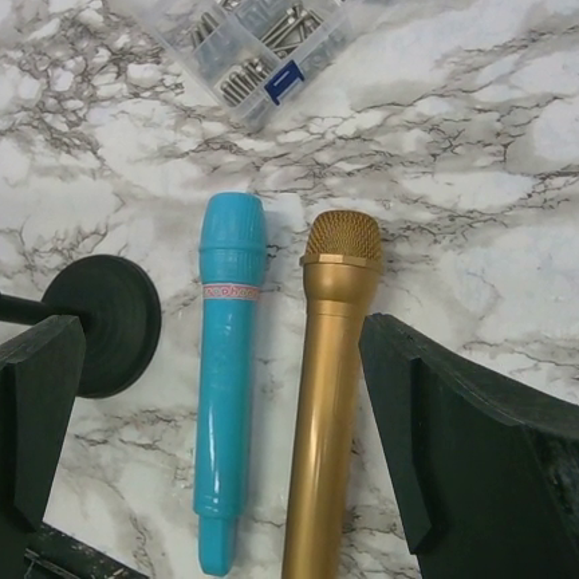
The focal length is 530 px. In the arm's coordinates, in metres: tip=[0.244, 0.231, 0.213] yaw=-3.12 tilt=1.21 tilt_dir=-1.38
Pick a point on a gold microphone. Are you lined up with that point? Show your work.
Gold microphone: at (341, 263)
Where the gripper would land if it went straight down: (352, 377)
Offset right in the image ~ 0.002 m
Offset up in the image ~ 0.061 m
Image right, in the arm's axes = (cos(yaw), sin(yaw)) = (cos(-3.12), sin(-3.12)) = (-1.000, -0.022)
Image up, in the arm's axes = (-sin(yaw), cos(yaw)) = (0.022, -1.000)
Move = offset right * image right + offset up * image up = 0.002 * (-1.000, -0.022) + 0.061 * (0.022, -1.000) = (-0.001, -0.061) m
Goal = tip + move = (0.244, 0.231) + (-0.001, -0.061) = (0.243, 0.170) m
Distance to move = sqrt((-0.001)**2 + (-0.061)**2) = 0.061 m
Lined up (within 0.02 m)? 0.061 >= 0.02, so no
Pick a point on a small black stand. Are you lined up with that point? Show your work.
Small black stand: at (102, 290)
Where the gripper would land if it went straight down: (352, 377)
Offset right in the image ~ -0.184 m
Offset up in the image ~ 0.072 m
Image right, in the arm's axes = (cos(yaw), sin(yaw)) = (cos(-3.12), sin(-3.12)) = (-1.000, -0.022)
Image up, in the arm's axes = (-sin(yaw), cos(yaw)) = (0.022, -1.000)
Move = offset right * image right + offset up * image up = -0.184 * (-1.000, -0.022) + 0.072 * (0.022, -1.000) = (0.186, -0.068) m
Goal = tip + move = (0.244, 0.231) + (0.186, -0.068) = (0.430, 0.163) m
Distance to move = sqrt(0.186**2 + (-0.068)**2) = 0.198 m
Lined up (within 0.02 m)? 0.198 >= 0.02, so no
